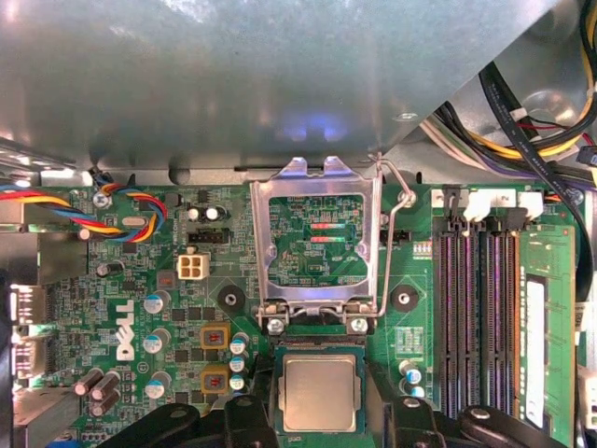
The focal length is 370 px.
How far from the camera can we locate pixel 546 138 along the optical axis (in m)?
0.15

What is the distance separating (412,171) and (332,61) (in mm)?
119

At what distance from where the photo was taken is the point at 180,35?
5.3 centimetres

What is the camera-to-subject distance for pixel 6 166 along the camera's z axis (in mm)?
147

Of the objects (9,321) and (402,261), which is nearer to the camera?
(9,321)

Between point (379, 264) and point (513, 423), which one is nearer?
point (513, 423)

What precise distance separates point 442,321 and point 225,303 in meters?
0.09

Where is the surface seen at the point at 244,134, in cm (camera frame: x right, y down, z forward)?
(-1.6, -2.8, 11.1)

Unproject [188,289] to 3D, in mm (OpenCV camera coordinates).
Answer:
(-48, 27, 161)

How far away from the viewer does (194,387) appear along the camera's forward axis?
161 mm

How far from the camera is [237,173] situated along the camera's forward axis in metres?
0.17

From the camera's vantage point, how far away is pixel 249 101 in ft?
0.27

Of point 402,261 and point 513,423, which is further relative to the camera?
point 402,261

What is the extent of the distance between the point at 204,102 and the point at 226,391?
4.79 inches

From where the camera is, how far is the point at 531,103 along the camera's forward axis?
0.17 m

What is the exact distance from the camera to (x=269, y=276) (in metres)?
0.16

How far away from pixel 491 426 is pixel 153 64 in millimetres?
118

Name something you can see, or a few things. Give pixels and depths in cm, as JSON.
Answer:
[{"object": "cpu", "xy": [319, 393], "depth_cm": 15.0}, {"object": "green motherboard", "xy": [141, 281], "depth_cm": 16.1}]
